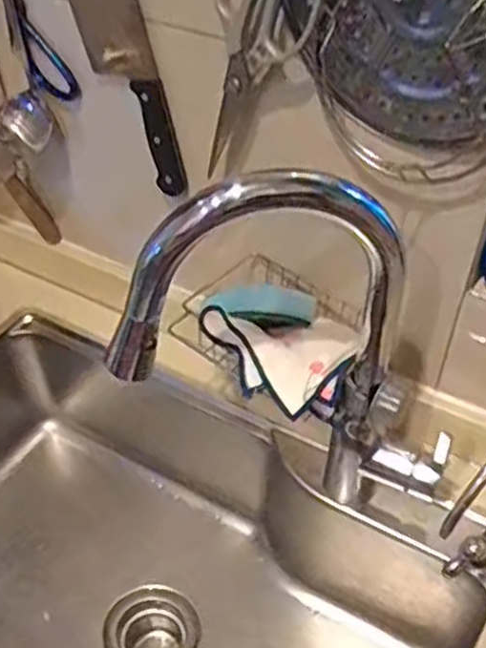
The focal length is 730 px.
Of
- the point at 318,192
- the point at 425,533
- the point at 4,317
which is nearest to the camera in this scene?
the point at 318,192

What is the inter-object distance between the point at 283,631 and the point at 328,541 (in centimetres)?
12.1

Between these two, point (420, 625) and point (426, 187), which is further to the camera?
point (420, 625)

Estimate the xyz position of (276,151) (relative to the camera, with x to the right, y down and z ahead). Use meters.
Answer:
(0.028, -0.146, 0.690)

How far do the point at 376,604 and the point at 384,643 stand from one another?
0.150 ft

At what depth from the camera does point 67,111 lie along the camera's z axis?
0.800 metres

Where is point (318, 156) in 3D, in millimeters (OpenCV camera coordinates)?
(64, -138, 673)

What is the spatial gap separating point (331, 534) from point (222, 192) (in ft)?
1.509

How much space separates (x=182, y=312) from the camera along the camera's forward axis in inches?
28.46

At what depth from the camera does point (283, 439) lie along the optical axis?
84.7 cm

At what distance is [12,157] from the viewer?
86.0 cm

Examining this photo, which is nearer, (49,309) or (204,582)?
(204,582)

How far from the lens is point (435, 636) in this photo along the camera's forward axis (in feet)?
2.555

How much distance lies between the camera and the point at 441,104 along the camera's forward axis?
58.7cm

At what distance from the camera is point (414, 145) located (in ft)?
2.010

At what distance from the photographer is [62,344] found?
102.0 cm

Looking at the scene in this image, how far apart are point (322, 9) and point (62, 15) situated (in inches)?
12.11

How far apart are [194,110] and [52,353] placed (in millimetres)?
442

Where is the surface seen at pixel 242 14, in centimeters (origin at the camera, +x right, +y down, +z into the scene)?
(-0.2, -23.5, 63.2)

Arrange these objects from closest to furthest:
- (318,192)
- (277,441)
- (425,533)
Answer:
1. (318,192)
2. (425,533)
3. (277,441)

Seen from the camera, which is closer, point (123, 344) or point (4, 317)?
point (123, 344)

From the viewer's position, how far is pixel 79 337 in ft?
3.360

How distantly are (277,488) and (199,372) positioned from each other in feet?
0.540
